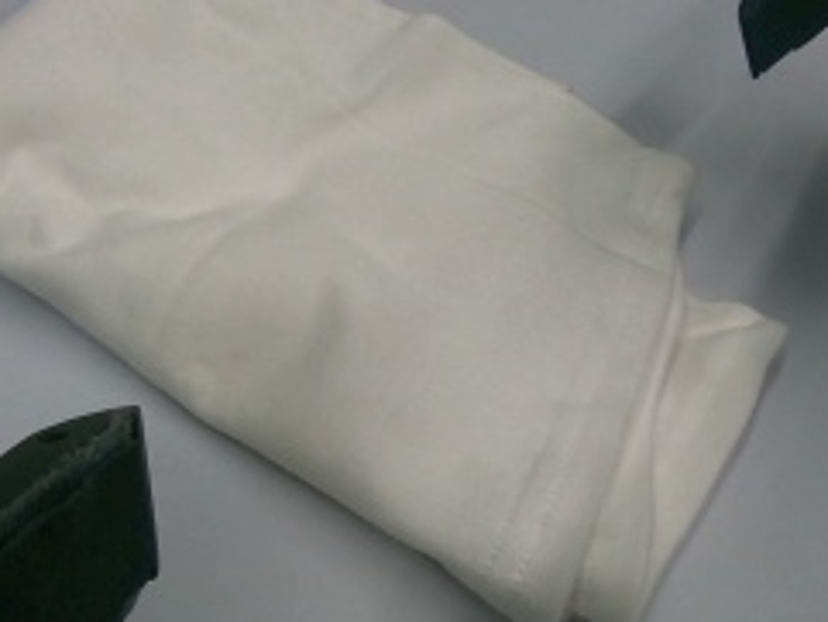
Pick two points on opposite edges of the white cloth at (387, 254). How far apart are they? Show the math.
Actual span ≈ 20.8 cm
Edge pixels: (20, 13), (715, 469)
Span in the image = √((715 − 20)² + (469 − 13)²) = 831 px
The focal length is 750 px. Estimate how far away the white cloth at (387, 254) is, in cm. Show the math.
Distance = focal length × actual span ÷ span in the image = 750 × 20.8 ÷ 831 = 18.8 cm
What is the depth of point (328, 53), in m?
0.220
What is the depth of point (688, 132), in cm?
28.4
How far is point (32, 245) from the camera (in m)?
0.173
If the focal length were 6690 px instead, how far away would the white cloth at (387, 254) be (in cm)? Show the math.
Distance = focal length × actual span ÷ span in the image = 6690 × 20.8 ÷ 831 = 167.5 cm
